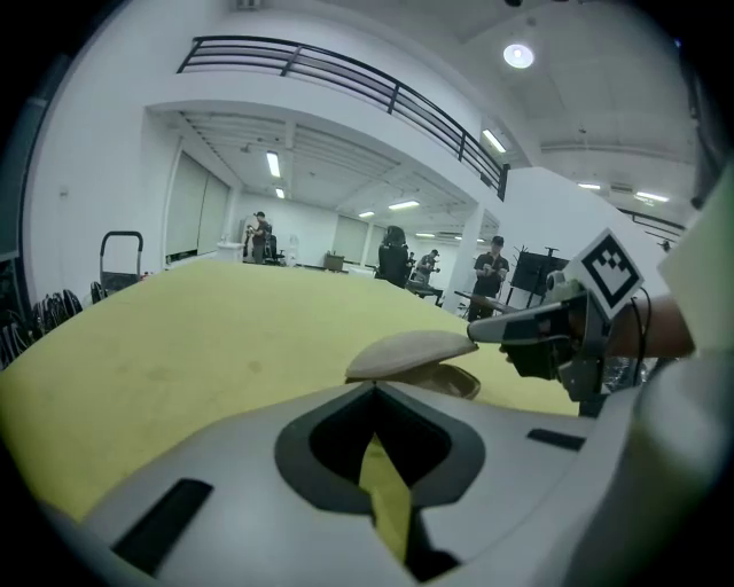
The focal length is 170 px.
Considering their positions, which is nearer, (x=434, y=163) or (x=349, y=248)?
(x=434, y=163)

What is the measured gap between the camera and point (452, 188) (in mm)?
2606

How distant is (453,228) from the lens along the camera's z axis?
189.17 inches

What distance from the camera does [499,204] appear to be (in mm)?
2991

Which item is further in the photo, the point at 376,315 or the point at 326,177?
the point at 326,177

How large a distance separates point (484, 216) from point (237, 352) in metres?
4.53

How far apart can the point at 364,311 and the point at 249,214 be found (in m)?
6.59

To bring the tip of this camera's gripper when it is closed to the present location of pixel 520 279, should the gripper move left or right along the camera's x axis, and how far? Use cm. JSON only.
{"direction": "right", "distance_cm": 269.4}

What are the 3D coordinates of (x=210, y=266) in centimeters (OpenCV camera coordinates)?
(-62.7, -11.4, 53.5)

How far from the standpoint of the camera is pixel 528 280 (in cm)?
240.0

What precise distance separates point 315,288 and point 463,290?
11.204ft

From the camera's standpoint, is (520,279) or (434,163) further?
(520,279)

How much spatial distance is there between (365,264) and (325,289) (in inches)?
204.76

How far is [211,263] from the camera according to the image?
58.0cm

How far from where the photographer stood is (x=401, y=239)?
1600 mm

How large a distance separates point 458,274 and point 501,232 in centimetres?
157.1

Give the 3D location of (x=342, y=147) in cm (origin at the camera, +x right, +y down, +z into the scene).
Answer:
(-46.9, -253.4, 240.4)

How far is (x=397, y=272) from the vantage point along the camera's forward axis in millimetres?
1718

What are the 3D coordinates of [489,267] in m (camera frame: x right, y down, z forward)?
(1.629, -0.380, 2.080)

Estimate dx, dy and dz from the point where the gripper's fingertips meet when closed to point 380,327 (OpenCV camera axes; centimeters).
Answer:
(1.5, 1.8, 27.0)

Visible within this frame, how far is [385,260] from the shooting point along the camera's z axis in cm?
184.2

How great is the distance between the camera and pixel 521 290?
258.9cm

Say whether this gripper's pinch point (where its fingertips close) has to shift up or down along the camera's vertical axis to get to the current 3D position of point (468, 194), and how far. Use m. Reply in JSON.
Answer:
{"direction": "up", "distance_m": 1.856}

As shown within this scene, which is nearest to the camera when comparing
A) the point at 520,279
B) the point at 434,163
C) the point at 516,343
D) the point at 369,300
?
the point at 516,343

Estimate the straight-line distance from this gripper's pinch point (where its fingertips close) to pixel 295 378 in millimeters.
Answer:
123

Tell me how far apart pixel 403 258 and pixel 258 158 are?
167.26 inches

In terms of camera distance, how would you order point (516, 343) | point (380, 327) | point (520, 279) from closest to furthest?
point (516, 343), point (380, 327), point (520, 279)
